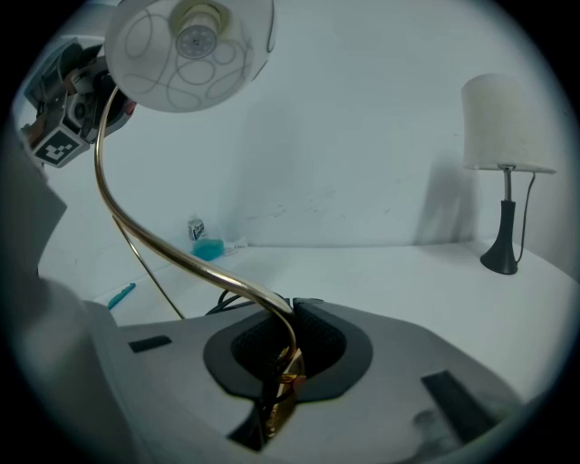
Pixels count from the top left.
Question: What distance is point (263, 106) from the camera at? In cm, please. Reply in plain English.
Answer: In this image, the depth of point (263, 106) is roughly 39.5 cm.

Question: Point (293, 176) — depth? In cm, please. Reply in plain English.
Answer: Point (293, 176) has a depth from the camera of 42.6 cm.

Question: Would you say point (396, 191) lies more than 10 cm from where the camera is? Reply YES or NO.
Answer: YES

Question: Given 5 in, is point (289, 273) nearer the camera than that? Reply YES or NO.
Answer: NO

